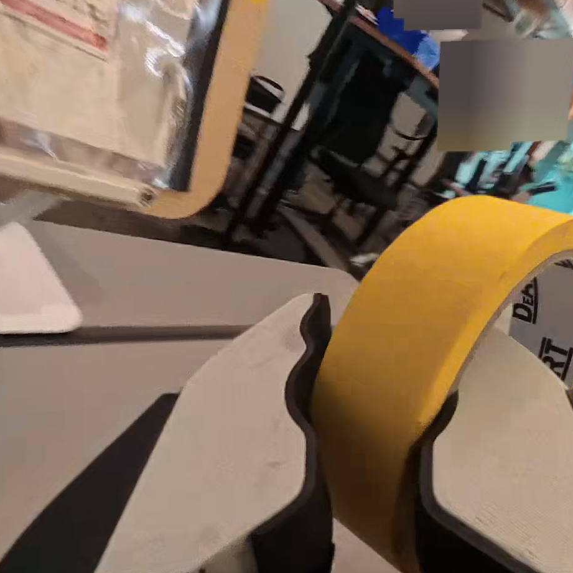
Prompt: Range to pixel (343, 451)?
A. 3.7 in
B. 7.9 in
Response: A

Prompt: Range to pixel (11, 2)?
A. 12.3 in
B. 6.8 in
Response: A

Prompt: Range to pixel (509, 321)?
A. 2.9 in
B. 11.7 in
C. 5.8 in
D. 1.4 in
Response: C

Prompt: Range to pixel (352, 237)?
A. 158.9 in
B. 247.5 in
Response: A

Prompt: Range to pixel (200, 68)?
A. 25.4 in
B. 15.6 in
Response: B

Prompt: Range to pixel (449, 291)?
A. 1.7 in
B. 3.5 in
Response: B

